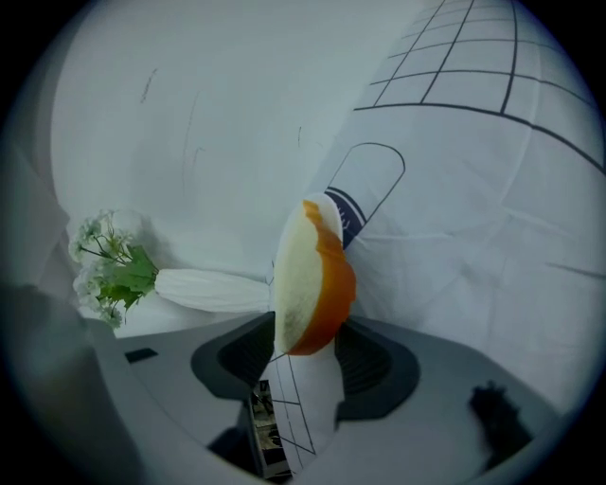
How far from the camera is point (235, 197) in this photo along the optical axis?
0.678ft

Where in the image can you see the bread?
(311,276)

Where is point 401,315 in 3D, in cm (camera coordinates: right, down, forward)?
(5.7, 4.4, 6.7)

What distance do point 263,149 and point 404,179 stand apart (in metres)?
0.177

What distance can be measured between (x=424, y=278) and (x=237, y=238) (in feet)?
0.880

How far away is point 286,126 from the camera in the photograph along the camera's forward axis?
0.163m

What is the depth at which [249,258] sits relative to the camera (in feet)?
0.942

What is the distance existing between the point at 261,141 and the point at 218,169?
73 mm

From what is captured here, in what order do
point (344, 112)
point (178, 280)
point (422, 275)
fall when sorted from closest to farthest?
point (422, 275) → point (344, 112) → point (178, 280)

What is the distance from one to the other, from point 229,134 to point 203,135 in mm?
37

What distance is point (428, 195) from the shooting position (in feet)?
0.223

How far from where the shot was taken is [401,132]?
0.288 ft

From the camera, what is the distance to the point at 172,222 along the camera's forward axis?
0.640ft

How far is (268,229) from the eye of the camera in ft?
0.847

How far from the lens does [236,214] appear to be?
22.4 centimetres

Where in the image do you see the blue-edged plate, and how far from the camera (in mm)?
[347, 210], 130 mm

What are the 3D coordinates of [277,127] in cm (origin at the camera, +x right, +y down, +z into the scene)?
(-3.4, -15.1, 16.2)

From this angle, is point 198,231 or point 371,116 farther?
point 198,231

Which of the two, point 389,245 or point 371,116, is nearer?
point 389,245
